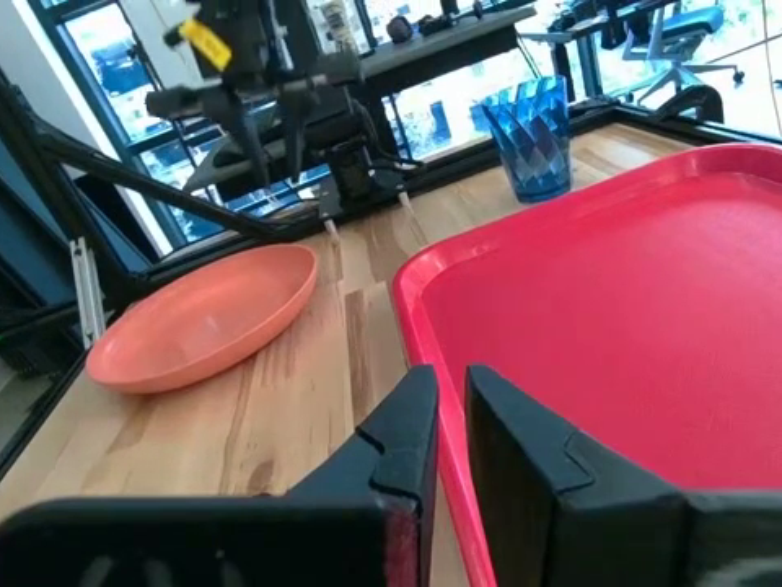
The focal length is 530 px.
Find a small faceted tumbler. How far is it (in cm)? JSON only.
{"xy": [527, 111], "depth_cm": 54.4}
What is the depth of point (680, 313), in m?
0.339
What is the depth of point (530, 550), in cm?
6.8
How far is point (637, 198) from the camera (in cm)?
50.3
